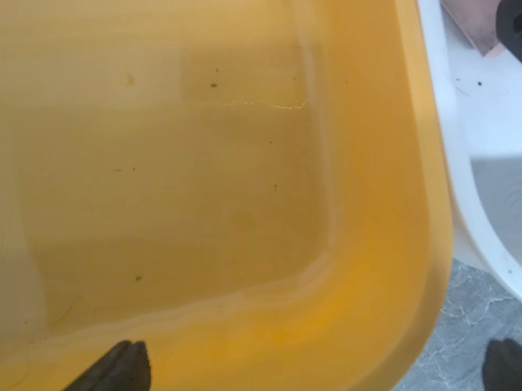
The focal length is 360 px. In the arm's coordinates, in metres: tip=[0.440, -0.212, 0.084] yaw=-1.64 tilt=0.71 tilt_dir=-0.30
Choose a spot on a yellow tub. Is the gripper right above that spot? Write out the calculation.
Yellow tub: pixel (117, 116)
Going straight down, the gripper lands at: (283, 306)
Offset right in the picture ≈ -0.078 m
Offset up in the picture ≈ 0.079 m
Picture right, in the arm's axes = (cos(yaw), sin(yaw)) = (cos(-1.64), sin(-1.64)) = (-0.069, -0.998)
Picture up, in the arm's axes = (-sin(yaw), cos(yaw)) = (0.998, -0.069)
Move = offset right × picture right + offset up × picture up = -0.078 × (-0.069, -0.998) + 0.079 × (0.998, -0.069) = (0.084, 0.072) m
New position = tip + move = (0.440, -0.212) + (0.084, 0.072) = (0.524, -0.140) m
Length of the move = √(0.084² + 0.072²) = 0.111 m
Lined up (within 0.02 m)? 0.111 ≥ 0.02, so no
